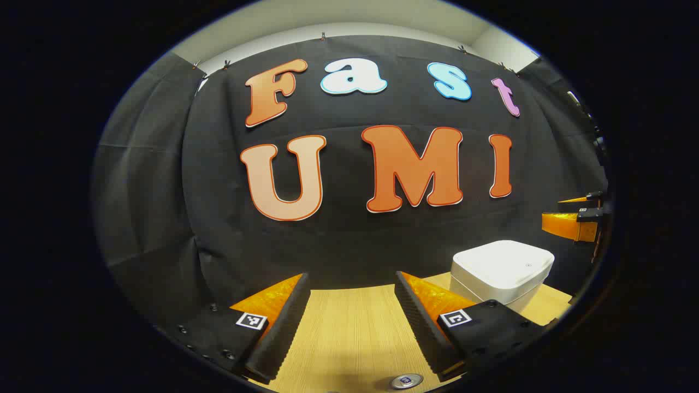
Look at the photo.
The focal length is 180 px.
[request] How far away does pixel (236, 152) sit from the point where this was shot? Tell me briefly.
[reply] Approximately 54.1 cm.
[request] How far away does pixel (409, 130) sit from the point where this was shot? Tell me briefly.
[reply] Approximately 50.9 cm.
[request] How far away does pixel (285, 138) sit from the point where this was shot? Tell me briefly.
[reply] Approximately 52.8 cm.
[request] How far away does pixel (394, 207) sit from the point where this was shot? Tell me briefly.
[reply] Approximately 53.9 cm.
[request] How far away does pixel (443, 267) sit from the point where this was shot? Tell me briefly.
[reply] Approximately 57.3 cm.
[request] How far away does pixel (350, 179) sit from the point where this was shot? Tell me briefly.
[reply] Approximately 54.0 cm.
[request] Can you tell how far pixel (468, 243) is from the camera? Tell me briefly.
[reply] Around 54.6 cm.
